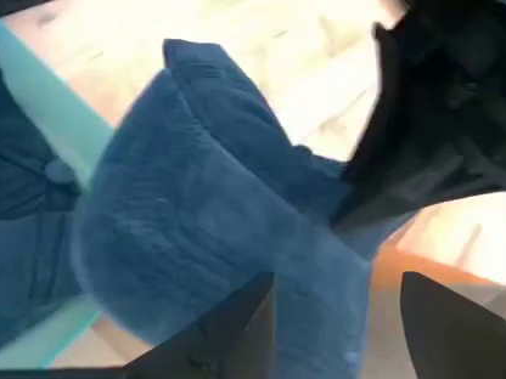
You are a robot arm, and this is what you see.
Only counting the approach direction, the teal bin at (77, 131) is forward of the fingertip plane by 152 millimetres.
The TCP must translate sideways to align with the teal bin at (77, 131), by 154 millimetres left.
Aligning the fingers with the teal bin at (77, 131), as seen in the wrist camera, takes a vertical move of 22 millimetres up.
